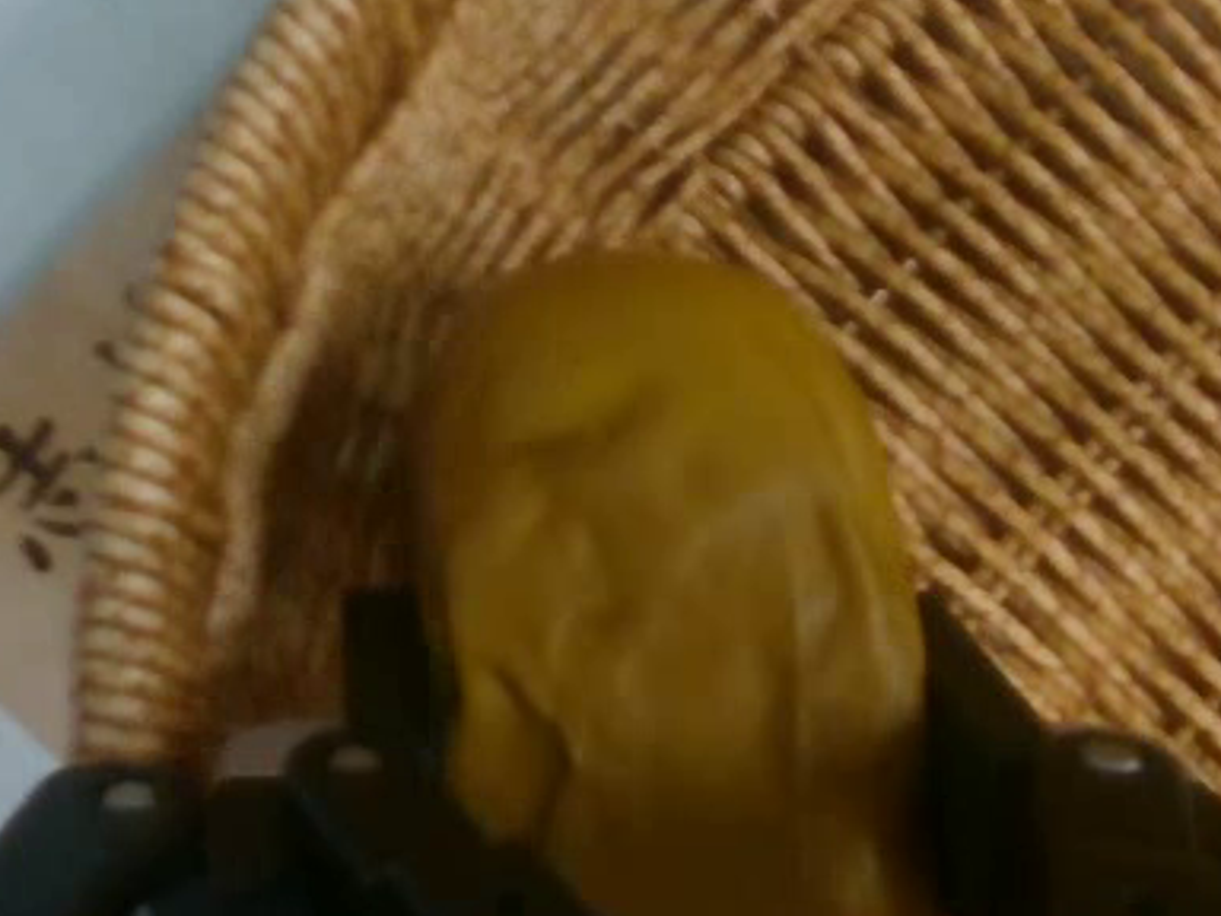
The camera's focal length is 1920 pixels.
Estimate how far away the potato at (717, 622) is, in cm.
16.1
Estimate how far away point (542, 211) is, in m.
0.221
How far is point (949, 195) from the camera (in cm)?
23.1
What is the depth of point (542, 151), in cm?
22.1
